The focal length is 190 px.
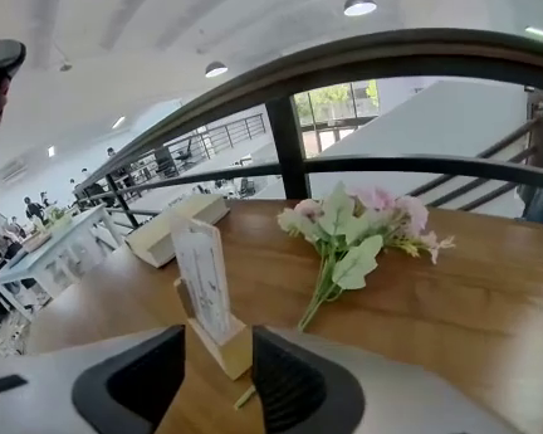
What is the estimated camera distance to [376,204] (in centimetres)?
22.1

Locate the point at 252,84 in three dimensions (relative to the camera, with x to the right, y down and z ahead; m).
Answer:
(-0.029, -0.282, 0.368)

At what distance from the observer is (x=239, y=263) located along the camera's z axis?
0.274 metres

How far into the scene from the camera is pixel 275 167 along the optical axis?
19.14 inches

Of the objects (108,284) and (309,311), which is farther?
(108,284)

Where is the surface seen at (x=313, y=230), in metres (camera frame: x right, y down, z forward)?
(0.055, 0.018, 0.254)

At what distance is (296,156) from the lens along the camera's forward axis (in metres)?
0.444

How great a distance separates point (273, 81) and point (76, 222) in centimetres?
145.3

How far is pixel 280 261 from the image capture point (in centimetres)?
26.1

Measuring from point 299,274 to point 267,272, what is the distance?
0.142ft

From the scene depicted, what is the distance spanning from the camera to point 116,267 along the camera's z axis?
33.1cm

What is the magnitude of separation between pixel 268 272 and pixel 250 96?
0.365m

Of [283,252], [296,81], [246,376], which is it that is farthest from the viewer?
[296,81]

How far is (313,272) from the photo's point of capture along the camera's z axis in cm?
23.1

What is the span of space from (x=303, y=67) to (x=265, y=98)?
3.99 inches

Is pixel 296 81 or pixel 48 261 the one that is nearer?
pixel 296 81

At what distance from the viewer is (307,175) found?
0.473 meters

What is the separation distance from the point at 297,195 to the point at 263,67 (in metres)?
0.303

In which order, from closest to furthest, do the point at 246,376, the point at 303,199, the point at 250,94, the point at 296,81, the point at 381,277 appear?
the point at 246,376
the point at 381,277
the point at 296,81
the point at 250,94
the point at 303,199

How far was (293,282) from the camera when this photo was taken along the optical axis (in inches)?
8.82

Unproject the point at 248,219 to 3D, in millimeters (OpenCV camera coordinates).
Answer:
(-47, 5, 389)

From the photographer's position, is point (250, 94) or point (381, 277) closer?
point (381, 277)
